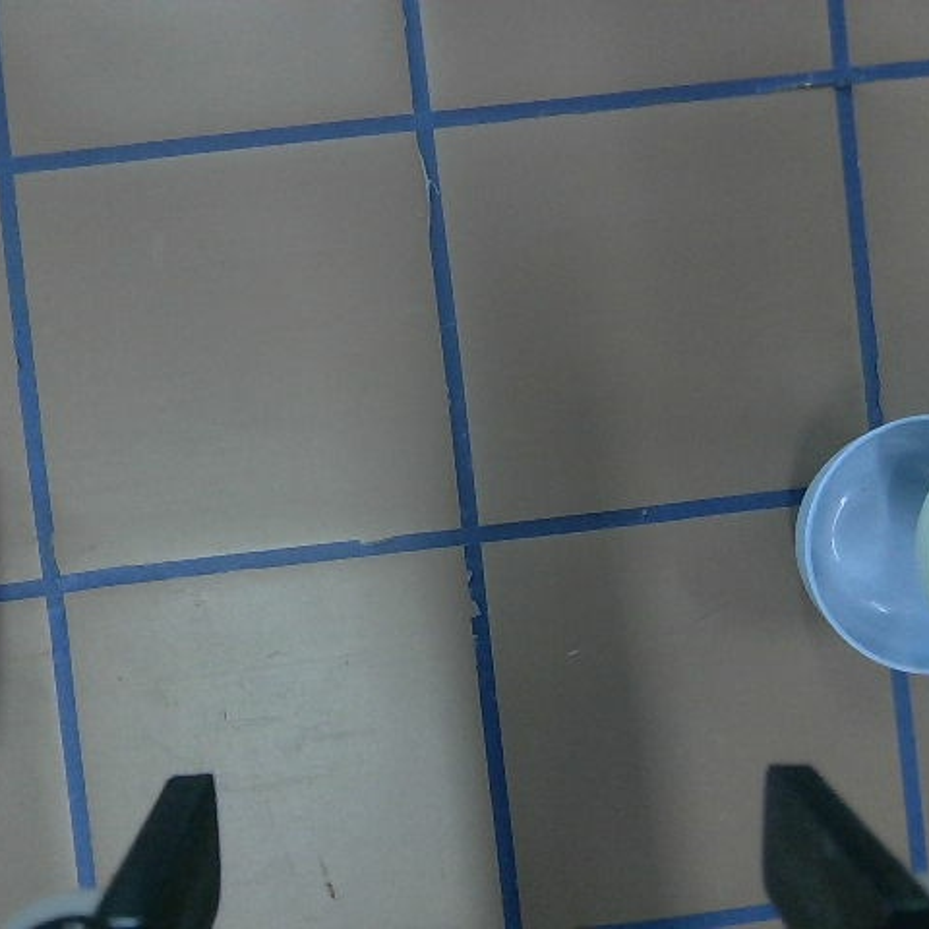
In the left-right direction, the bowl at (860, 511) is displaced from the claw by 24.5 centimeters right.
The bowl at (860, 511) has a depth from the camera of 51.9 centimeters.
